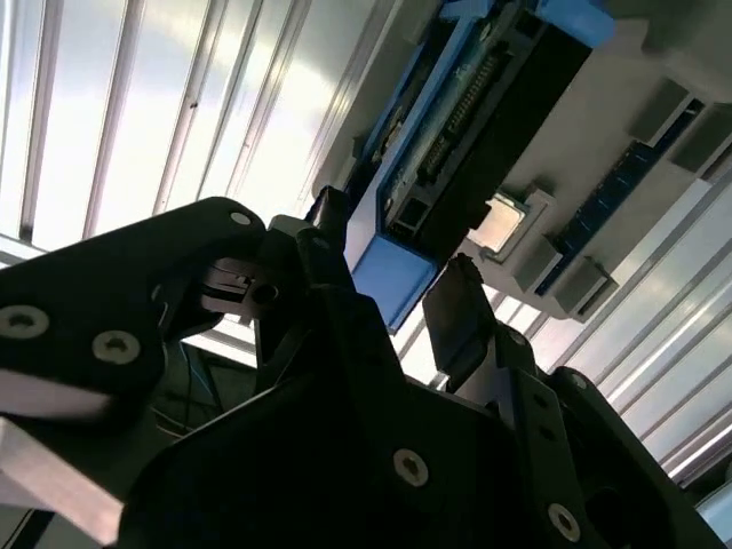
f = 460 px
(1) Point (337, 257) vs point (454, 419): is the first one nearer the camera?
Solution: nope
(2) What's the depth to point (86, 84)?
Solution: The depth is 25.9 cm.
(3) Given 30 cm, is the disk near (458, 127) nearer the camera than that?
Solution: yep
(4) distance from camera to point (554, 66)?
Solution: 11.2 cm or so.
(5) Find the distance between point (235, 122) and the camera.
Solution: 27.0 cm from the camera.
(6) Depth estimate for point (30, 461), please.
Solution: Depth: 6.2 cm.
